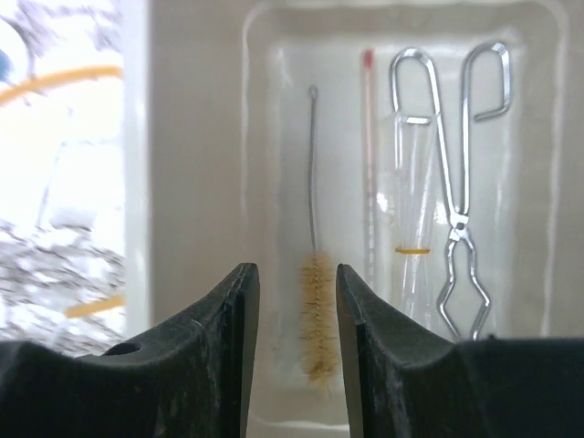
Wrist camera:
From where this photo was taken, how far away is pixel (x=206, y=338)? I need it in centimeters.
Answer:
8.1 centimetres
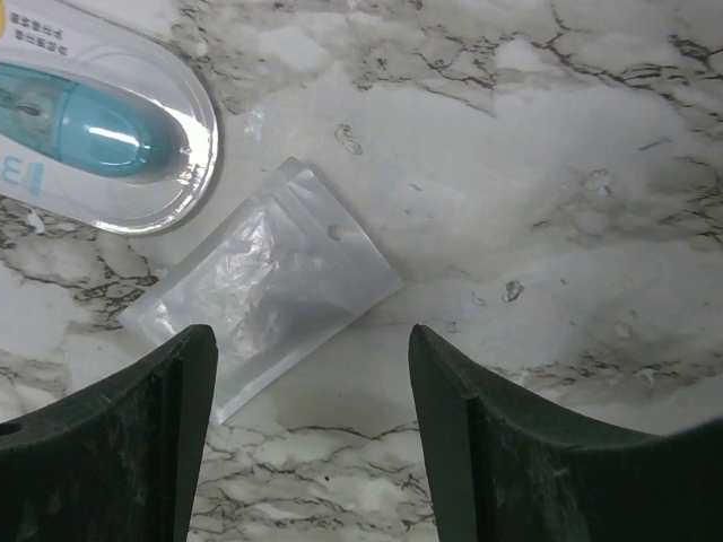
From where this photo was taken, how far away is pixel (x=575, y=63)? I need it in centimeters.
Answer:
16.1 centimetres
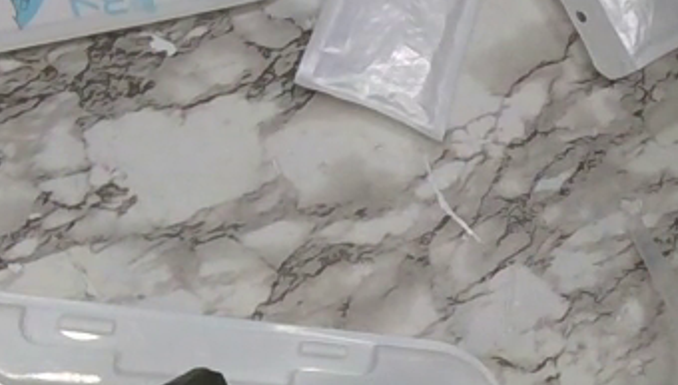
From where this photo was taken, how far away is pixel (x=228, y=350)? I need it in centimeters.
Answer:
29.1 centimetres
